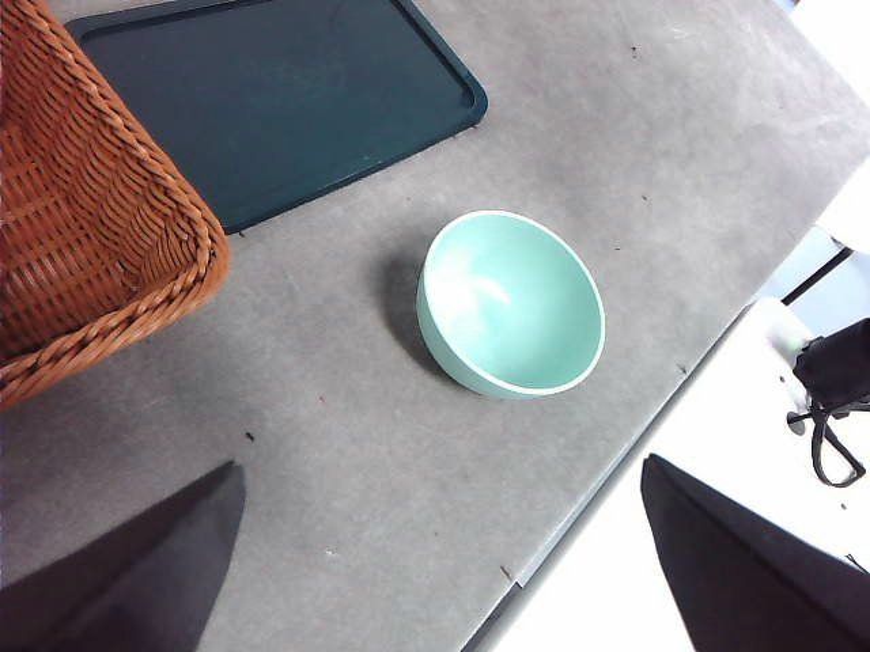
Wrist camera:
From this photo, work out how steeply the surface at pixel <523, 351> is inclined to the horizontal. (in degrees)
roughly 41 degrees
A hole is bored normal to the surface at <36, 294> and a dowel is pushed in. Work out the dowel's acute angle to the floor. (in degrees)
roughly 89 degrees
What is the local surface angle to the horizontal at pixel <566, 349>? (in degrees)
roughly 62 degrees
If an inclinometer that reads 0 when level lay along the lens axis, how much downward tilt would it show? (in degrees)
roughly 56 degrees
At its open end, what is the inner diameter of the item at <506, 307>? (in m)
roughly 0.112 m
